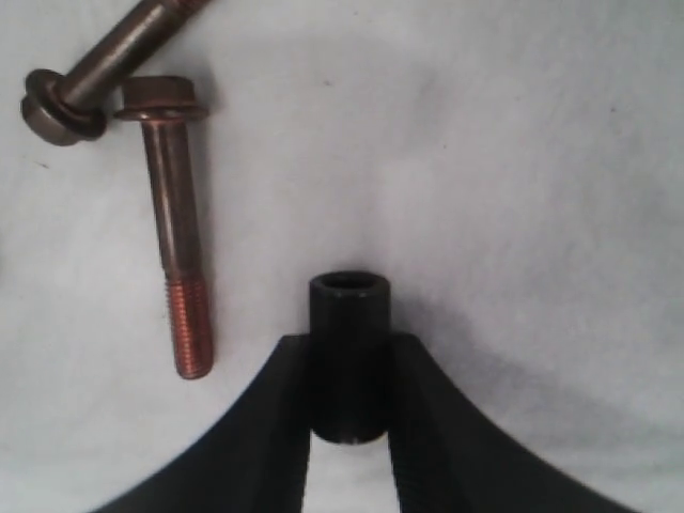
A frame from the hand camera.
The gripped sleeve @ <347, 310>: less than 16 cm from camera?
yes
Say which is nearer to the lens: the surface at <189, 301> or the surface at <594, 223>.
surface at <594, 223>
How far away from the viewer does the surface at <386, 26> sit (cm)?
11.0
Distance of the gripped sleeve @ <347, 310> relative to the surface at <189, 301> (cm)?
4.4
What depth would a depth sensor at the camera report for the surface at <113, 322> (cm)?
14.5
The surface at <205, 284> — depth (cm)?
13.1
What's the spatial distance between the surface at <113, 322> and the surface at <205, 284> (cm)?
3.4
